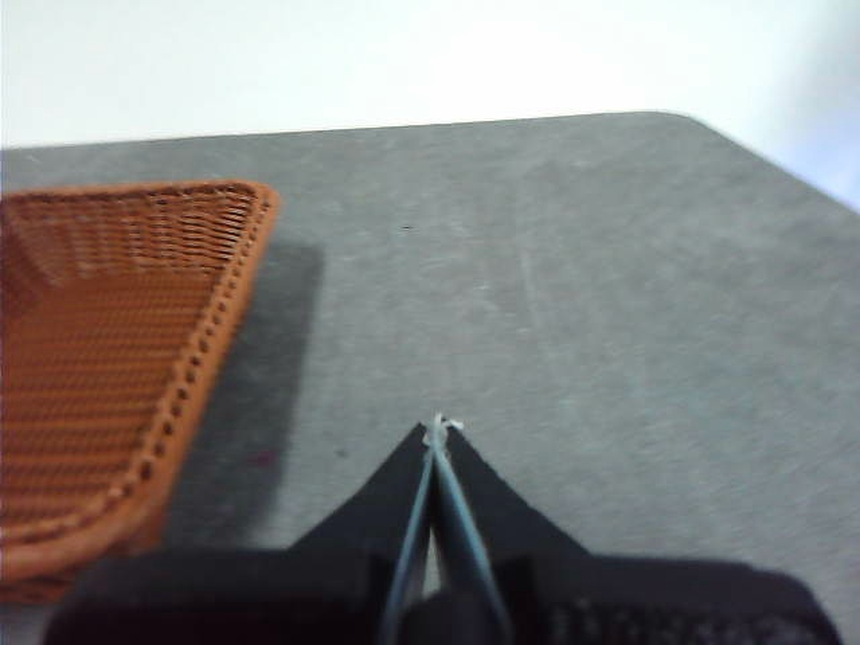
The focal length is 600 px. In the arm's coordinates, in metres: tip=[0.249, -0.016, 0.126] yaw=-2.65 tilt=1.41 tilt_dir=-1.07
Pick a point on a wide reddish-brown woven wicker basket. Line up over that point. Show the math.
Wide reddish-brown woven wicker basket: at (108, 363)
Spot straight below the gripper: below the picture
Error right in the picture ≈ -0.186 m
Error up in the picture ≈ 0.176 m
Picture right, in the arm's axes = (cos(yaw), sin(yaw)) = (cos(-2.65), sin(-2.65)) = (-0.882, -0.472)
Picture up, in the arm's axes = (-sin(yaw), cos(yaw)) = (0.472, -0.882)
Move = error right × picture right + error up × picture up = -0.186 × (-0.882, -0.472) + 0.176 × (0.472, -0.882) = (0.247, -0.067) m
Goal = tip + move = (0.249, -0.016) + (0.247, -0.067) = (0.496, -0.083) m
Distance to move = √(0.247² + (-0.067)²) = 0.256 m
Lined up already (within 0.02 m)? 0.256 ≥ 0.02, so no
